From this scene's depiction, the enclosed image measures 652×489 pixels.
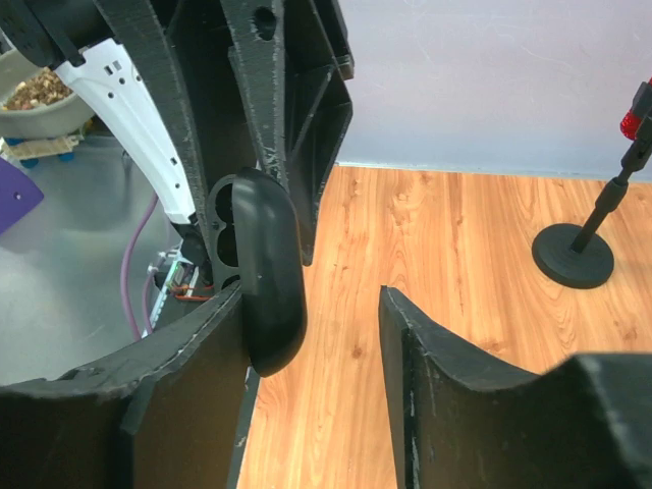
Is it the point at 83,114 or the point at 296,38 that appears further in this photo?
the point at 83,114

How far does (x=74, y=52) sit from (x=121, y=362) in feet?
1.366

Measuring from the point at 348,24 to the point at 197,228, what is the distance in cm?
38.3

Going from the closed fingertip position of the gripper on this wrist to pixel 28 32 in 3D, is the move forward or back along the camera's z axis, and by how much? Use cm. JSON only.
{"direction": "forward", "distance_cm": 22.4}

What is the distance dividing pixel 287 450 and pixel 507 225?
0.455m

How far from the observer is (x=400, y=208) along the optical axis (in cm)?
70.4

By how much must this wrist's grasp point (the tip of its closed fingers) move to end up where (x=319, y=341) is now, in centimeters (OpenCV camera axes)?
(-0.5, 10.8, 41.6)

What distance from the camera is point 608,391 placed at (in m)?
0.035

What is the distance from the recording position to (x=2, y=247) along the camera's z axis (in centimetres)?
68.5

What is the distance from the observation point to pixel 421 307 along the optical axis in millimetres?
591

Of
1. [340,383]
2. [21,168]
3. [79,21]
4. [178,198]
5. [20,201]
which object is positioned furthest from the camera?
[21,168]

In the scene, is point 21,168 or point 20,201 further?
point 21,168

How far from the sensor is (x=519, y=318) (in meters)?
0.574

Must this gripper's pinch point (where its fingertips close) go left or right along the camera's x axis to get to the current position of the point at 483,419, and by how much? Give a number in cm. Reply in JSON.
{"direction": "right", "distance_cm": 2.4}

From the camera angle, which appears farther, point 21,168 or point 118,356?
point 21,168

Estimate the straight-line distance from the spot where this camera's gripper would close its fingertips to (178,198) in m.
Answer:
0.374

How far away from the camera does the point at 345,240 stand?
66.7cm

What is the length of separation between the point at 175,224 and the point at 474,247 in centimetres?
42.0

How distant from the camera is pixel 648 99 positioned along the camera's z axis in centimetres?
45.7

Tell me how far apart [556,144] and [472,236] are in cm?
26.0

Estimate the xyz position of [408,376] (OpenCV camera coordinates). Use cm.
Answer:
(2.0, 3.2, 10.5)

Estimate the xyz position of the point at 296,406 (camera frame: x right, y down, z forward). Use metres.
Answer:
(-0.034, 0.191, 0.515)

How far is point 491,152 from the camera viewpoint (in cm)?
78.3

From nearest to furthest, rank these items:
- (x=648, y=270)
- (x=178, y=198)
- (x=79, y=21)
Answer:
1. (x=79, y=21)
2. (x=178, y=198)
3. (x=648, y=270)

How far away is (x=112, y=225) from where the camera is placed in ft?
2.311

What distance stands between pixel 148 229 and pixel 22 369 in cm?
25.1

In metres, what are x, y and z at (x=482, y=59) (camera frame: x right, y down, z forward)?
(0.237, -0.280, 0.654)
